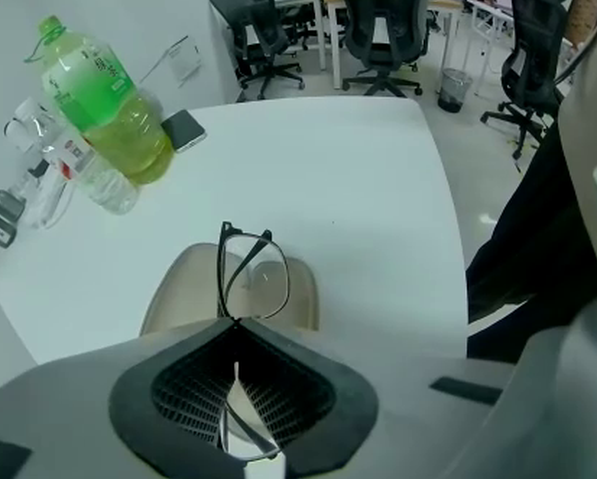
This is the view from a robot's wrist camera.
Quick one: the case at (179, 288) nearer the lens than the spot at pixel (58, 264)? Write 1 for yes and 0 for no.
1
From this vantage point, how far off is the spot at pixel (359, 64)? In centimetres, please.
177.6 centimetres
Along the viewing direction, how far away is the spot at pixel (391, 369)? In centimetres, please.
18.9 centimetres
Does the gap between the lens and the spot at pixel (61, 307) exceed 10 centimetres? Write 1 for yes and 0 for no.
1
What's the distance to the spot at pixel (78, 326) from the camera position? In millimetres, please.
201 millimetres
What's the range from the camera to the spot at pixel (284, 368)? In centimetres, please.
7.7 centimetres
